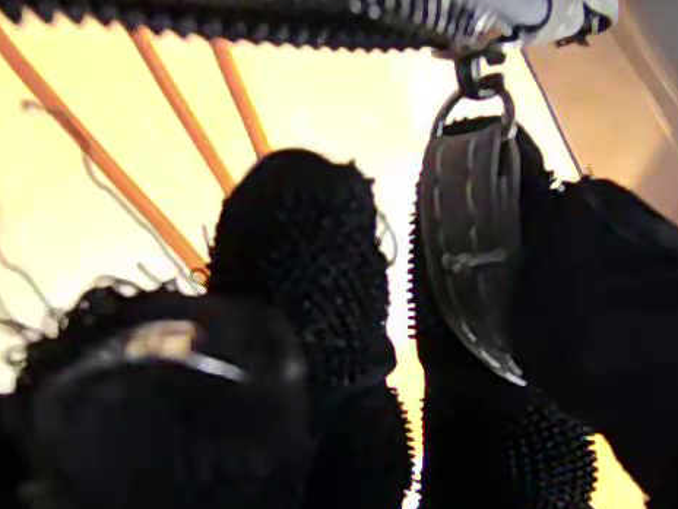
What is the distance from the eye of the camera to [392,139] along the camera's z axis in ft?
1.962

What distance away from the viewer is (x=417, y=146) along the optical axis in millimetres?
604

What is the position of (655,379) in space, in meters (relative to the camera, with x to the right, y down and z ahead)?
(0.026, 0.011, 0.067)

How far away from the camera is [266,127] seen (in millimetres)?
554

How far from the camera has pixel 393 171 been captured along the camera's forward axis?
0.587m

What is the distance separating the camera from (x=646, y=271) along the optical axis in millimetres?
73

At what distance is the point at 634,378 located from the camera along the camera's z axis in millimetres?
69

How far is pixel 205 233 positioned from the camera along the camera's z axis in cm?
51.2

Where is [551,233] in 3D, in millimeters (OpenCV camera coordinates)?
(22, -2, 83)

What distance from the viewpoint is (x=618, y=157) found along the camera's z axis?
0.724 metres

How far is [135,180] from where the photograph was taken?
49.9 centimetres

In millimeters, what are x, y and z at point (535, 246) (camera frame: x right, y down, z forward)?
(20, -1, 84)
